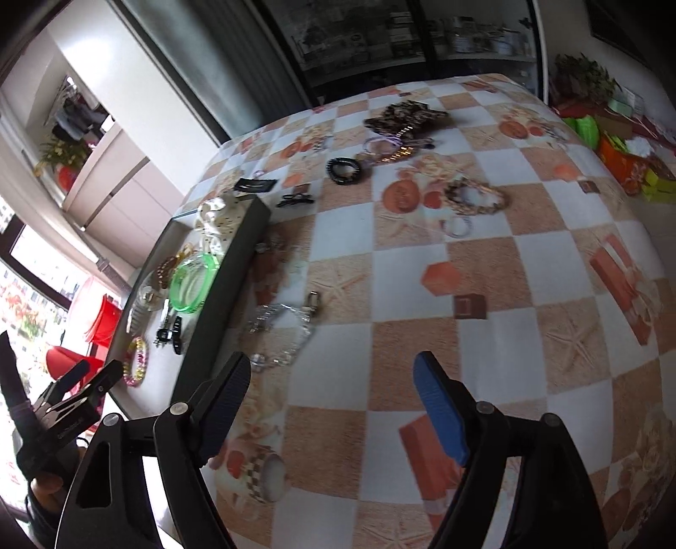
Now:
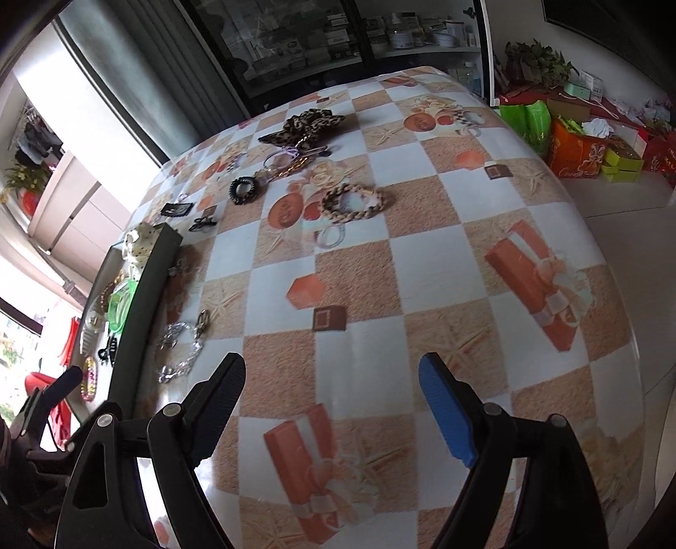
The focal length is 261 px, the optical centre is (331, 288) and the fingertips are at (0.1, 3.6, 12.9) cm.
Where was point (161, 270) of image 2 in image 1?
[248, 244]
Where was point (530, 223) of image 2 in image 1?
[617, 236]
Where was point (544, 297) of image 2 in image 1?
[630, 300]
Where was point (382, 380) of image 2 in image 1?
[522, 367]
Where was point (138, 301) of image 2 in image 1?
[223, 276]
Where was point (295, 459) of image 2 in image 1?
[434, 452]
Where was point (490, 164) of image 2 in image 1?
[582, 179]
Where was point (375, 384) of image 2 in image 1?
[516, 371]
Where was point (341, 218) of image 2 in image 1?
[466, 210]
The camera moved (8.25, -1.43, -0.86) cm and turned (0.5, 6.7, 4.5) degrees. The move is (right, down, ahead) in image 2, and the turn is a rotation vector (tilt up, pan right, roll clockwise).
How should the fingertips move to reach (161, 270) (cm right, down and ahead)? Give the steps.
In image 1: (248, 244)
Lens distortion: too large to triangulate
Estimated depth ≈ 26.6 cm
Right of the camera ≈ -20.6 cm
Down from the camera ≈ -2.2 cm
From the fingertips = (right, down, depth) - fingertips = (-20.6, -2.2, 26.6) - (0.1, 3.6, 12.9) = (-20.7, -5.8, 13.7) cm
Between the fingers? no
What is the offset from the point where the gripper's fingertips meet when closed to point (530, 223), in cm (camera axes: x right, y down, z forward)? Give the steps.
In image 1: (617, 236)
Lens distortion: too large to triangulate
Estimated depth ≈ 15.8 cm
Right of the camera ≈ 15.9 cm
Down from the camera ≈ -5.2 cm
From the fingertips = (right, down, depth) - fingertips = (15.9, -5.2, 15.8) - (0.1, 3.6, 12.9) = (15.8, -8.8, 2.9) cm
Between the fingers? no
